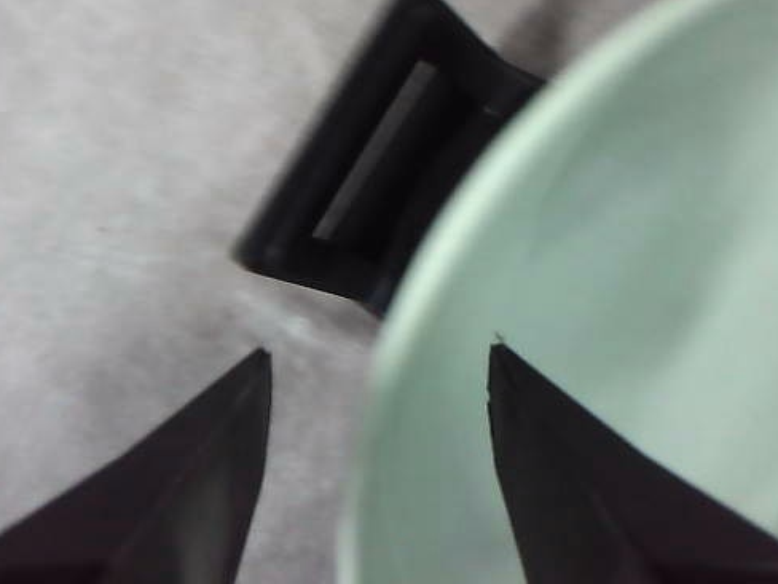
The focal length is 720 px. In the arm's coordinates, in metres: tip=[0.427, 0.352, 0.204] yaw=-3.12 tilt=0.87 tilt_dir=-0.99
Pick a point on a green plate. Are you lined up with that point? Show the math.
Green plate: pixel (659, 233)
Spot straight below the gripper: (410, 376)
Offset right in the picture ≈ 0.040 m
Offset up in the picture ≈ 0.032 m
Picture right, in the arm's axes = (cos(yaw), sin(yaw)) = (cos(-3.12), sin(-3.12)) = (-1.000, -0.022)
Picture up, in the arm's axes = (-sin(yaw), cos(yaw)) = (0.022, -1.000)
Move = offset right × picture right + offset up × picture up = 0.040 × (-1.000, -0.022) + 0.032 × (0.022, -1.000) = (-0.039, -0.033) m
Target = tip + move = (0.427, 0.352) + (-0.039, -0.033) = (0.388, 0.319) m
Length of the move = √((-0.039)² + (-0.033)²) = 0.051 m
Lined up (within 0.02 m)? 0.051 ≥ 0.02, so no
